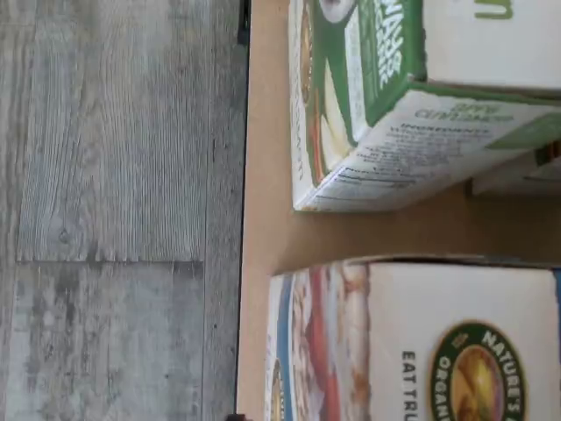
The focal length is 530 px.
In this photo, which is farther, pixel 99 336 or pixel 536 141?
pixel 99 336

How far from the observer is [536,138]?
0.159m

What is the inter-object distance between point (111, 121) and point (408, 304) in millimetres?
339

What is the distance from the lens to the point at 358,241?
0.318 meters

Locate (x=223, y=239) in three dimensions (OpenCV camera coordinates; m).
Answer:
(-0.048, 0.014, 0.393)

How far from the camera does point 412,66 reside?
0.120 m

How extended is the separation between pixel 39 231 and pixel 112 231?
51 mm

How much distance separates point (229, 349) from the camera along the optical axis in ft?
1.252

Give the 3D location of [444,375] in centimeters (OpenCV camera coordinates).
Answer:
(3.3, 3.3, 11.2)

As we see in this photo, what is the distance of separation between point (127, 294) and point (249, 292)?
115 millimetres

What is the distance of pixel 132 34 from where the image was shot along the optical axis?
41.0 cm

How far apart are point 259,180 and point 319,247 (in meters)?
0.055

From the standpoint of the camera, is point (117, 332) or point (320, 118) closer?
point (320, 118)

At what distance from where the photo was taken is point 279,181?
1.054 feet

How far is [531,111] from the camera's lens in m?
0.133

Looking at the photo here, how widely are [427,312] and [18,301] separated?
1.122ft

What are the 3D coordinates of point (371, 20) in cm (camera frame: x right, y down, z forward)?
(2.2, -5.3, 14.3)

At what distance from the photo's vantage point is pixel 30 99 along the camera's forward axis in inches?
15.58

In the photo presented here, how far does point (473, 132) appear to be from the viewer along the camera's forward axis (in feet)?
0.493

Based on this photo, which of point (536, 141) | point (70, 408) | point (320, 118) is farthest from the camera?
point (70, 408)

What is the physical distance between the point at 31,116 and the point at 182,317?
0.186 m

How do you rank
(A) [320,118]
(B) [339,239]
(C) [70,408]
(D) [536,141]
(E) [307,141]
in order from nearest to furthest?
1. (D) [536,141]
2. (A) [320,118]
3. (E) [307,141]
4. (B) [339,239]
5. (C) [70,408]

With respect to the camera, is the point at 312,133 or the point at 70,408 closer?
the point at 312,133
